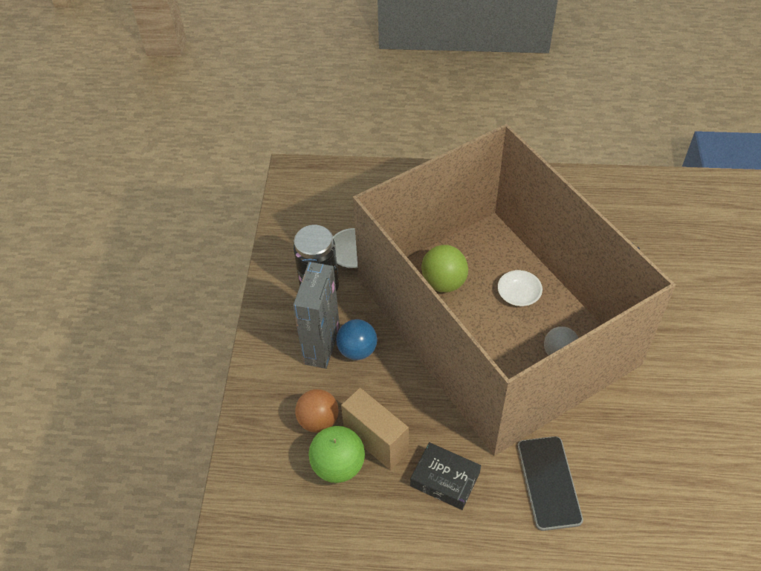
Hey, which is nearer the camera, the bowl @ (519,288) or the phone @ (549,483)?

phone

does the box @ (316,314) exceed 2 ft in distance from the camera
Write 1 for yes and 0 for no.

1

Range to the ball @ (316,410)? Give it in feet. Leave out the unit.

4.3

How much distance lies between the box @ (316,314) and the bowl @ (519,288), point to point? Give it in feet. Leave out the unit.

1.3

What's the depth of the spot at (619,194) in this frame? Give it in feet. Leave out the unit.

5.4

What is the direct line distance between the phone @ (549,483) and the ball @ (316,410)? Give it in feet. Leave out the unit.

1.2

